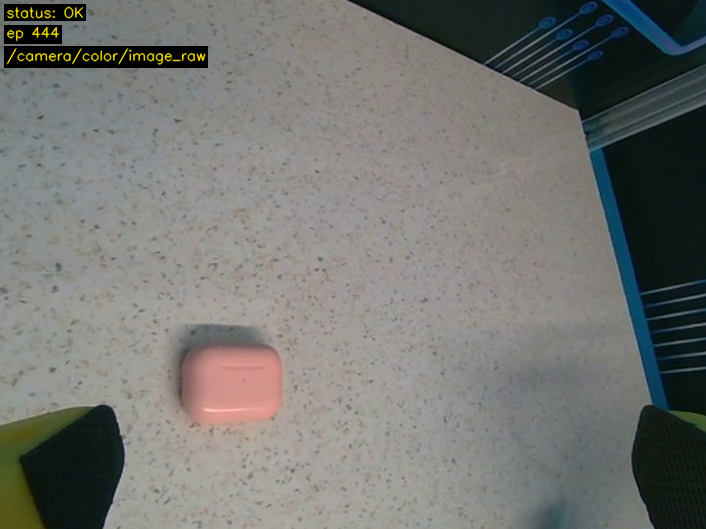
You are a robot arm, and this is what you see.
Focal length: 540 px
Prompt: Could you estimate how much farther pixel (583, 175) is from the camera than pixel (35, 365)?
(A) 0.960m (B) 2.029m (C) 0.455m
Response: C

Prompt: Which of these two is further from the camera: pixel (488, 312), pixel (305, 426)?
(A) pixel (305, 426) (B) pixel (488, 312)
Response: B

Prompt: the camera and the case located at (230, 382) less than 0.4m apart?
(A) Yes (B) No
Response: A

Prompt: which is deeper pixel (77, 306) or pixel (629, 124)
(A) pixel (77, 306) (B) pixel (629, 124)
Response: B

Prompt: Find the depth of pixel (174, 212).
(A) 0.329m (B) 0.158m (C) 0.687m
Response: A

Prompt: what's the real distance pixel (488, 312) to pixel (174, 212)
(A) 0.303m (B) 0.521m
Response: A

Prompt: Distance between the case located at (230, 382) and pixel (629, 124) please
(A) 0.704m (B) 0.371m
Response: A

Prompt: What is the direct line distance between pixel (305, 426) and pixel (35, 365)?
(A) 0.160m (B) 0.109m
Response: A

